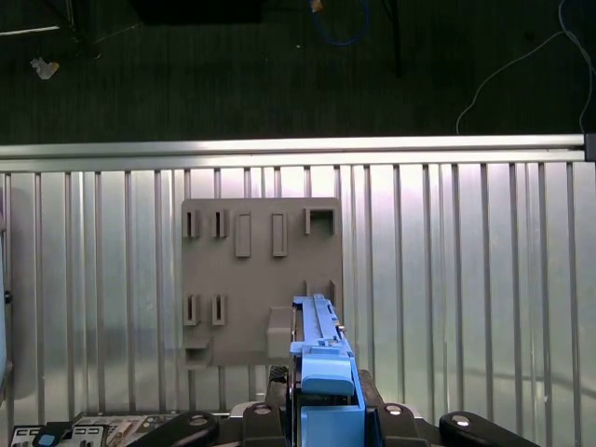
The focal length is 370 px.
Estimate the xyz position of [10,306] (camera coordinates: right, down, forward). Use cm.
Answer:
(-37.8, 10.4, 47.9)

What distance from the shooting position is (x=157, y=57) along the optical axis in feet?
4.309

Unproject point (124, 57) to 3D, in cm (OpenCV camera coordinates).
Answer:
(-62.5, -61.4, 131.0)

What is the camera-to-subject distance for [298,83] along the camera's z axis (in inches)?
52.16

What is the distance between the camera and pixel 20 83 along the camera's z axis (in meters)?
1.295

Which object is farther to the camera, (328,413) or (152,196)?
(152,196)

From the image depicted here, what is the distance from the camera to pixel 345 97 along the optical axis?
52.32 inches

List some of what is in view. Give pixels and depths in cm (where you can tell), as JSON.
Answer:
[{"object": "holder plate", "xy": [261, 278], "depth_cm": 47.6}, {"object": "edge-on disk", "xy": [296, 372]}]

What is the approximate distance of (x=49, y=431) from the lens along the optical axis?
0.345 m

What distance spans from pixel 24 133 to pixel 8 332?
113.8 cm

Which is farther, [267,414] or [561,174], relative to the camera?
[561,174]

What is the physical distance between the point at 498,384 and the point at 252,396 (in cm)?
33.2

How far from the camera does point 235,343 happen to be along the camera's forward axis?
47.5 centimetres

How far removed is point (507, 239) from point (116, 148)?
0.538 meters

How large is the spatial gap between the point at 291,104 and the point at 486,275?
1011mm

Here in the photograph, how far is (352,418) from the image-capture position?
0.368 ft

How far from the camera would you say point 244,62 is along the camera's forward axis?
4.333ft

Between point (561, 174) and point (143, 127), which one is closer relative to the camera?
point (561, 174)
